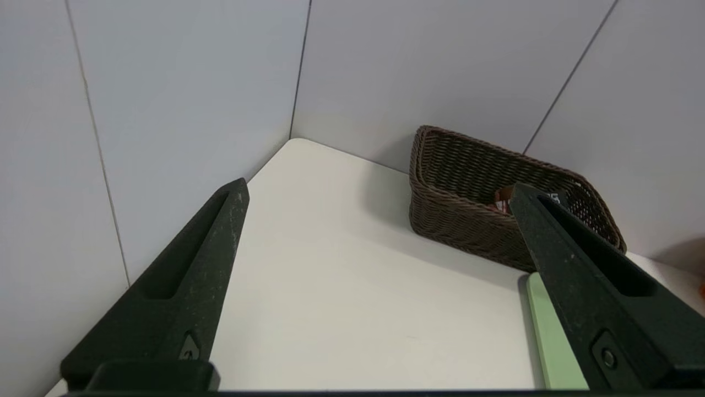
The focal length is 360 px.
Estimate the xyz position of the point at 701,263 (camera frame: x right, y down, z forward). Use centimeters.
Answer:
(60.9, 10.9, 61.3)

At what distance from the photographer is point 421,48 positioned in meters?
0.54

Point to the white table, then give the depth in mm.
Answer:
(330, 287), 417 mm

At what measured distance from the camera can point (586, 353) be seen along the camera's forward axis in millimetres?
83

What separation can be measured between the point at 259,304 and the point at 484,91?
44.6 cm

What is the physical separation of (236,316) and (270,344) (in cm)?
4.7

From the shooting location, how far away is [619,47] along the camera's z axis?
47.2cm

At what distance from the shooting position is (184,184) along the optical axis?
0.39 metres

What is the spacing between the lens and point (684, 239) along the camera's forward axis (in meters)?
0.60

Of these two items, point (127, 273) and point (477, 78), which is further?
point (477, 78)

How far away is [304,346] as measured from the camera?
13.87 inches

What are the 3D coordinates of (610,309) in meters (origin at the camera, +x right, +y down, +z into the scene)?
(0.056, 0.023, 0.076)

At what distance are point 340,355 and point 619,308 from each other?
1.041 feet

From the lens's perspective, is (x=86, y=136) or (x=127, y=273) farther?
(x=127, y=273)

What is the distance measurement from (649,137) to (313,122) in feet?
1.75

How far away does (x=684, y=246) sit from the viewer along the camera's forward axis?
606 mm

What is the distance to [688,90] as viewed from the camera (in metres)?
0.48

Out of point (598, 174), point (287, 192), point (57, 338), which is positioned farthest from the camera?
point (598, 174)

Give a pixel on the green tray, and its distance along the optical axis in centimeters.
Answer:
(550, 336), 42.8 centimeters
